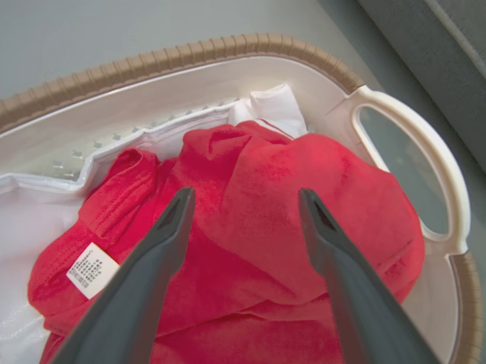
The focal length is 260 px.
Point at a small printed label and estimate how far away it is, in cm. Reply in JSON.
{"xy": [92, 269], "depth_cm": 16.9}
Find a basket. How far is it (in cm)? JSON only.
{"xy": [218, 48], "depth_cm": 14.1}
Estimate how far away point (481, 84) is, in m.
0.27
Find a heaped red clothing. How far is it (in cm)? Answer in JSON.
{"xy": [271, 239], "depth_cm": 13.3}
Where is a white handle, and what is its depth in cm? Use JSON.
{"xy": [435, 159], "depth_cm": 14.1}
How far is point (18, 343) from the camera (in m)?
0.16
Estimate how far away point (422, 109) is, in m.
0.38
